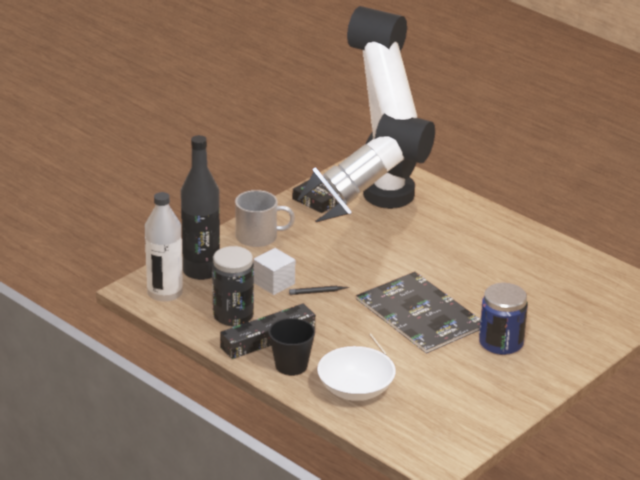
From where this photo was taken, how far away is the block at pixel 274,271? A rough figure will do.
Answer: From where the picture was taken, the block at pixel 274,271 is about 3.4 m away.
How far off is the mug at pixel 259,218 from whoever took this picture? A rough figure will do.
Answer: The camera sees the mug at pixel 259,218 at a depth of 3.5 m.
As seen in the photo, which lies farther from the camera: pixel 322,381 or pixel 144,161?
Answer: Of pixel 322,381 and pixel 144,161, the one farther from the camera is pixel 144,161.
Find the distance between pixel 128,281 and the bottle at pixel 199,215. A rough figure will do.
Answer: Pixel 128,281 and the bottle at pixel 199,215 are 0.2 m apart.
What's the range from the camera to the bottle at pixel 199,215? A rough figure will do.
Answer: The distance between the lens and the bottle at pixel 199,215 is 3.3 m.
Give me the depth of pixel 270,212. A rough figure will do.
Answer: Pixel 270,212 lies at roughly 3.5 m from the camera.
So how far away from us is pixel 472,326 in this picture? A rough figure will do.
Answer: The depth of pixel 472,326 is 3.3 m.
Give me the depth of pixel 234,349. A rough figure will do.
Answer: The distance from the camera to pixel 234,349 comes out to 3.2 m.
